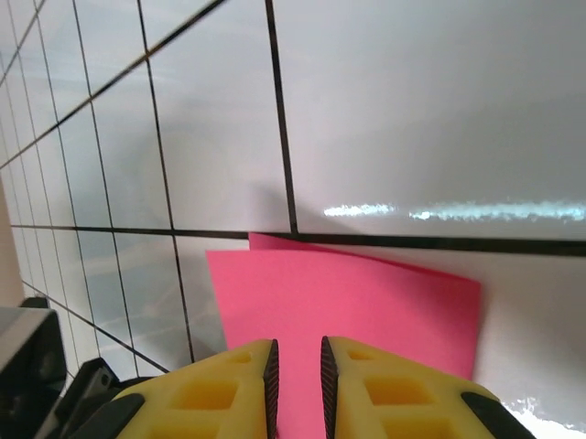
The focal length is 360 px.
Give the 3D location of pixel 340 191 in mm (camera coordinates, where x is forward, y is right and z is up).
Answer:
(123, 16, 11)

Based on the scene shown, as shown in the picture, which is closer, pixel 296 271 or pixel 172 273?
pixel 296 271

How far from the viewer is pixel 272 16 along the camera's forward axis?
0.431ft

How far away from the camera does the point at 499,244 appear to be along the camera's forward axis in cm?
9.1

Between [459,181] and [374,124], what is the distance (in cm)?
3.1

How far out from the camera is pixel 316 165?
0.420 ft

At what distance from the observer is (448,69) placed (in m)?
0.092

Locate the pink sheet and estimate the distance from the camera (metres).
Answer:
(375, 303), 0.119 metres

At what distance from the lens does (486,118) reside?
8.8 cm

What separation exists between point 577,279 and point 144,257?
23.4cm

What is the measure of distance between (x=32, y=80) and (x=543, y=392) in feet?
1.581

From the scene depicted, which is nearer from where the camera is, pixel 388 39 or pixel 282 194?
pixel 388 39

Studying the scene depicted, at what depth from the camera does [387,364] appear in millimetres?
73

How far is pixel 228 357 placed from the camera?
0.078m

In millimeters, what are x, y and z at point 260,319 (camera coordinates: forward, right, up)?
(156, -14, -41)

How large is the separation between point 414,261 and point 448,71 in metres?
0.053

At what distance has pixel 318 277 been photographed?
0.132 m

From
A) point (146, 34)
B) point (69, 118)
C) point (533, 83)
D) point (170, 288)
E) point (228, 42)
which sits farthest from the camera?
point (69, 118)
